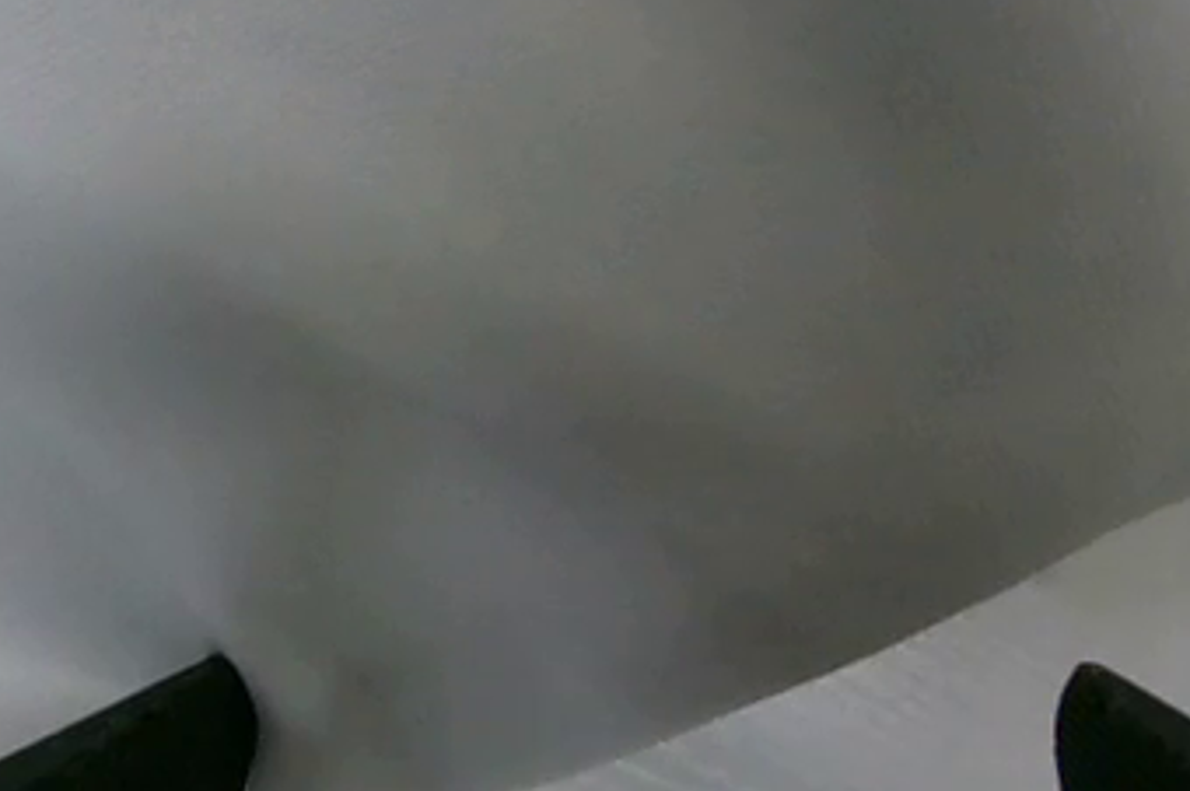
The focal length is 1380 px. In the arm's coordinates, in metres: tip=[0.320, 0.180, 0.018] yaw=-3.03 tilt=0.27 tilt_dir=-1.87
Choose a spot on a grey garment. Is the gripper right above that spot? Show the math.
Grey garment: pixel (512, 211)
Where the gripper would land: (644, 644)
Error right in the image ≈ -0.011 m
Error up in the image ≈ 0.053 m
Image right, in the arm's axes = (cos(yaw), sin(yaw)) = (cos(-3.03), sin(-3.03)) = (-0.994, -0.111)
Image up, in the arm's axes = (-sin(yaw), cos(yaw)) = (0.111, -0.994)
Move = error right × image right + error up × image up = -0.011 × (-0.994, -0.111) + 0.053 × (0.111, -0.994) = (0.017, -0.051) m
Goal = tip + move = (0.320, 0.180) + (0.017, -0.051) = (0.337, 0.129) m
Length of the move = √(0.017² + (-0.051)²) = 0.054 m
Lined up (within 0.02 m)? 0.054 ≥ 0.02, so no
